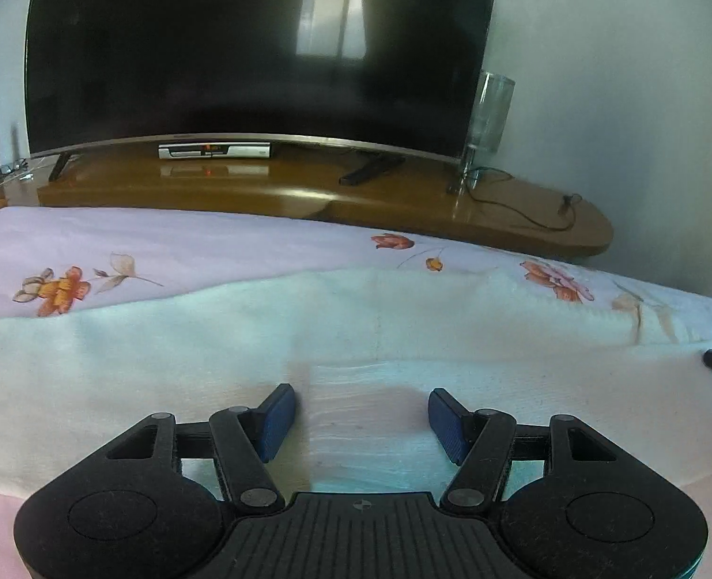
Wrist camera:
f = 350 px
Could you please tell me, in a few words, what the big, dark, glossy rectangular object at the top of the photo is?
A television
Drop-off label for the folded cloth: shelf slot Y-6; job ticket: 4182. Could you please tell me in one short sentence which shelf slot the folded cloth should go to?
The folded cloth should go to shelf slot Y-6.
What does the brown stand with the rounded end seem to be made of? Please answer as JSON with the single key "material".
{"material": "wood"}
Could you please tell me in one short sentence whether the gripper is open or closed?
The gripper is open.
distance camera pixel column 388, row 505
Roughly 58 millimeters.
